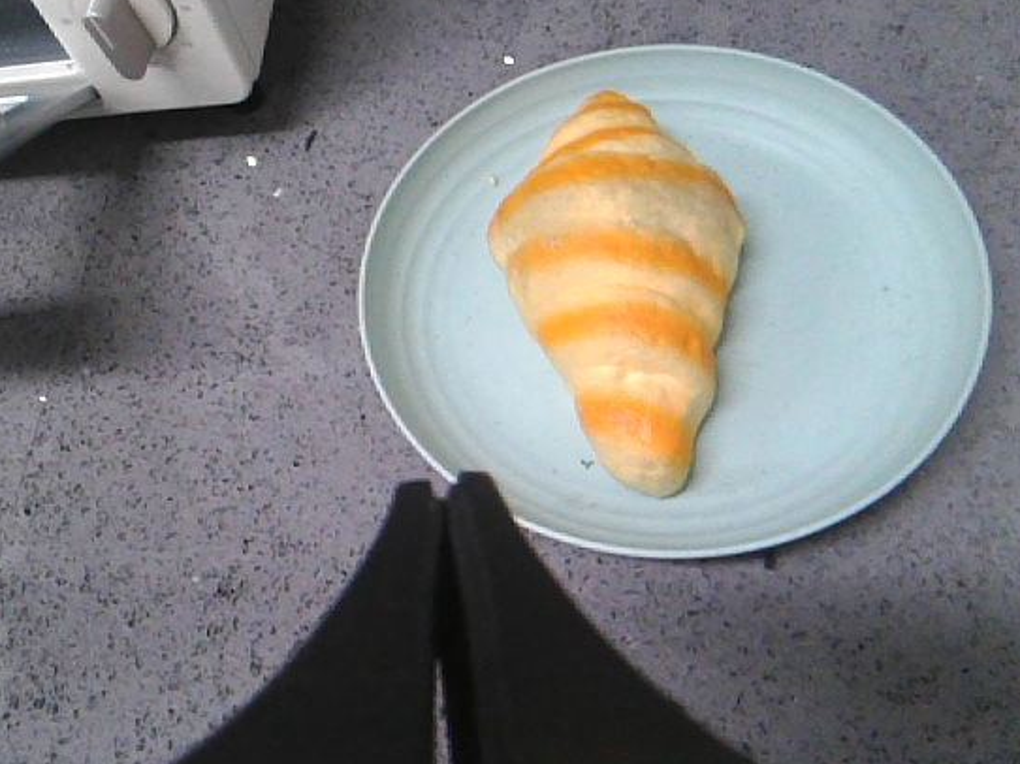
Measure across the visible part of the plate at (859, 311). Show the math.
Actual span ≈ 19.3 cm
Edges: (360, 302), (990, 302)
Span in pixels = 990 - 360 = 630 px
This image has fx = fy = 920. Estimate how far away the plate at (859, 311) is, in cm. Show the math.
Depth = focal length · actual span / span in pixels = 920 · 19.3 / 630 = 28.2 cm
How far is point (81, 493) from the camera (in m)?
0.322
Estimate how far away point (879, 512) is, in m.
0.273
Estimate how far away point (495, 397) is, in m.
0.311
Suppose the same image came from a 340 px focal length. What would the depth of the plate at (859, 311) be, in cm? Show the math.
Depth = focal length · actual span / span in pixels = 340 · 19.3 / 630 = 10.4 cm
